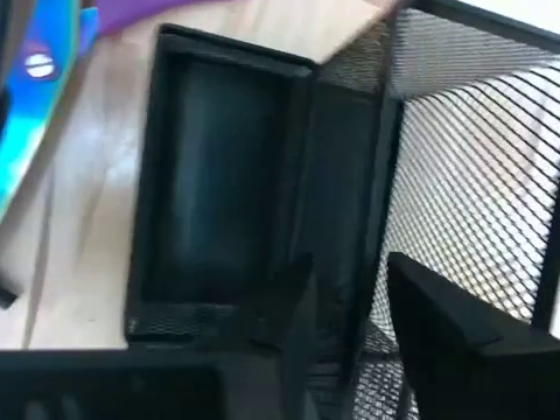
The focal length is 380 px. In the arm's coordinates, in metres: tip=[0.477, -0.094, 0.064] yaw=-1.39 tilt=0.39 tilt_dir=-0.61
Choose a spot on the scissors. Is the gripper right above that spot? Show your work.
Scissors: pixel (13, 153)
Where the gripper would land: (302, 236)
Offset right in the picture ≈ -0.105 m
Offset up in the picture ≈ 0.036 m
Picture right, in the arm's axes = (cos(yaw), sin(yaw)) = (cos(-1.39), sin(-1.39)) = (0.180, -0.984)
Picture up, in the arm's axes = (-sin(yaw), cos(yaw)) = (0.984, 0.180)
Move = offset right × picture right + offset up × picture up = -0.105 × (0.180, -0.984) + 0.036 × (0.984, 0.180) = (0.017, 0.110) m
Goal = tip + move = (0.477, -0.094) + (0.017, 0.110) = (0.494, 0.016) m
Length of the move = √(0.017² + 0.110²) = 0.111 m
Lined up (within 0.02 m)? 0.111 ≥ 0.02, so no
